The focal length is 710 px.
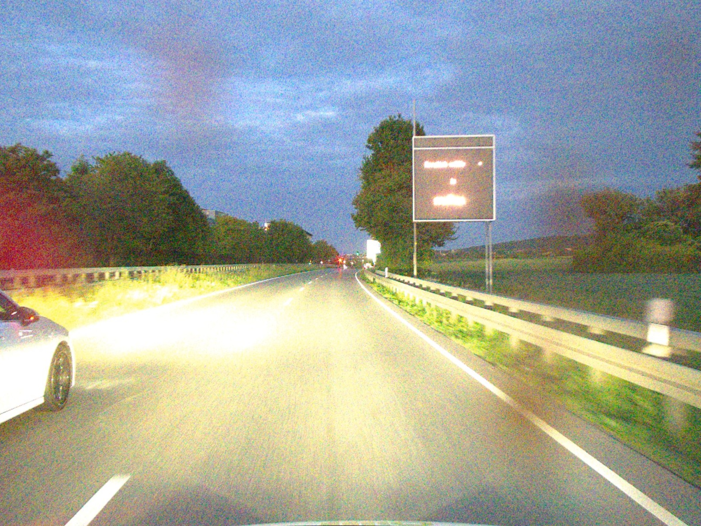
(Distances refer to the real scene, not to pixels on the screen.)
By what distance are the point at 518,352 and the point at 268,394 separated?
6275 mm

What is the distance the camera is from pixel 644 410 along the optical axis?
7.70 metres

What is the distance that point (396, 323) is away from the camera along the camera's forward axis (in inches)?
705

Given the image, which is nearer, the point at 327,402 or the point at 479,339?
the point at 327,402

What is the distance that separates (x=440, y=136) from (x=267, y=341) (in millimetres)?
20086

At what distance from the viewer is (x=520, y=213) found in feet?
102

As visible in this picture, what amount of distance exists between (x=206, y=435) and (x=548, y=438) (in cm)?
307

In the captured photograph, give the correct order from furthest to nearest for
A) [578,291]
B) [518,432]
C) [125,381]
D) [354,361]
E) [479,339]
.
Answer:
1. [578,291]
2. [479,339]
3. [354,361]
4. [125,381]
5. [518,432]

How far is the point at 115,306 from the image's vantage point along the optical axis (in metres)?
19.4

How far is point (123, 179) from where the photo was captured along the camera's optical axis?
220 feet

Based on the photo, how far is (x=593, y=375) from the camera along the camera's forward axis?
369 inches

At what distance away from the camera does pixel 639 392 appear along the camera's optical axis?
855 cm

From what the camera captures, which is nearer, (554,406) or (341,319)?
(554,406)

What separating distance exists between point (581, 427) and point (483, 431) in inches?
39.3

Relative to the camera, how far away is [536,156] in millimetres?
30839

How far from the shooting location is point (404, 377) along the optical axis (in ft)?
31.2

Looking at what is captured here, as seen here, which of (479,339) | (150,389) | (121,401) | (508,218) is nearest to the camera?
(121,401)

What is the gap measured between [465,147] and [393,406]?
991 inches

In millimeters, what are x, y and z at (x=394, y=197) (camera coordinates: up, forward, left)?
(4759, 54451, -3378)

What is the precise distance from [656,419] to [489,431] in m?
2.30

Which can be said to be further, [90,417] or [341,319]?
[341,319]

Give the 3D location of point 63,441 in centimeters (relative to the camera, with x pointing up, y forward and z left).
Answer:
(-142, 589, 240)

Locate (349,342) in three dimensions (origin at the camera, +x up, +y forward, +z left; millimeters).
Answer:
(-1446, 13596, 23)
